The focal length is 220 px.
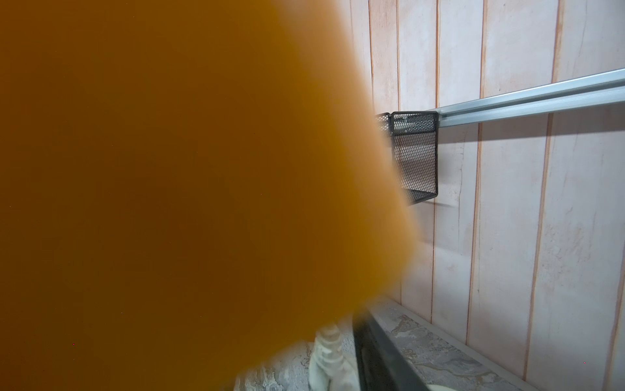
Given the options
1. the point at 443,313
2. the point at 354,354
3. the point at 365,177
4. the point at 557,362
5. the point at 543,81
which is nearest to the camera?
the point at 365,177

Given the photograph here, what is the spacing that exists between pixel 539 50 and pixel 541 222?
21.7cm

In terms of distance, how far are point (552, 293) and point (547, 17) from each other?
0.345 meters

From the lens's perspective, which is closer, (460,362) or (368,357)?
(368,357)

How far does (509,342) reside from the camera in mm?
360

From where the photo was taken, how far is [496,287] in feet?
1.206

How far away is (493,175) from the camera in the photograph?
0.346 m

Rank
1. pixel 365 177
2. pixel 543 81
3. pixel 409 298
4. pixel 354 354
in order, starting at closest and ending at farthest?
pixel 365 177
pixel 354 354
pixel 543 81
pixel 409 298

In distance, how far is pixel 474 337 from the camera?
404mm

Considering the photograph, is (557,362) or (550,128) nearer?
(550,128)

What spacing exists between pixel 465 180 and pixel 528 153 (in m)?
0.085

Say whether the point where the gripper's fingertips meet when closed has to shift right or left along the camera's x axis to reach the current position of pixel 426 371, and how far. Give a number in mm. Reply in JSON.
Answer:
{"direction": "right", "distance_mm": 204}

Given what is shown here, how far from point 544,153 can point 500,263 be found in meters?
0.169

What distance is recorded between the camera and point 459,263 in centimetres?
41.2

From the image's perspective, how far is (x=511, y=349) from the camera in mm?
359

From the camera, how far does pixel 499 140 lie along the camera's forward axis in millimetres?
334

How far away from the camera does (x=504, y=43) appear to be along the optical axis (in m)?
0.311

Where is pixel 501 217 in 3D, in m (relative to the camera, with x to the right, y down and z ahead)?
(0.320, 0.037, 0.346)

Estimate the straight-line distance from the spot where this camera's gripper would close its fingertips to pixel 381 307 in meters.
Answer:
0.481

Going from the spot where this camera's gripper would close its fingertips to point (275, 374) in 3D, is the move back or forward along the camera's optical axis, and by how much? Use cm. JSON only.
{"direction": "forward", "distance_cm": 28.2}

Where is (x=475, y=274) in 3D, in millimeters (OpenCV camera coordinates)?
(317, 136, 392)

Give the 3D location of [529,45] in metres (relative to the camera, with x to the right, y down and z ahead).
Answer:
(0.308, -0.183, 0.292)

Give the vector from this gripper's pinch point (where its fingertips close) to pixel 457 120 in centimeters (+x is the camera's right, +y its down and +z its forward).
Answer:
(24.2, -15.5, 24.0)

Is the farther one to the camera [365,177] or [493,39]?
[493,39]

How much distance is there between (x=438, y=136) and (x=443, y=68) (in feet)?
0.355

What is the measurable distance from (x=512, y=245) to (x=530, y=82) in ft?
0.727

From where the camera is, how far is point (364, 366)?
0.072 metres
